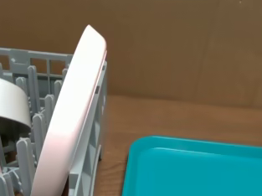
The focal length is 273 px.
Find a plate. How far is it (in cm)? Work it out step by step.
Pixel: (67, 117)
Endpoints: (53, 114), (84, 124)
Apparent size = √((84 − 53)² + (124 − 114)²) = 33 px
Real size ≈ 2.2 cm
Distance from the camera = focal length × real size / apparent size = 273 × 2.2 / 33 = 18.2 cm
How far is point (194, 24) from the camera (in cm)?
53.8
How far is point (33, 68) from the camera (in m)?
0.463
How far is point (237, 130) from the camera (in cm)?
53.8
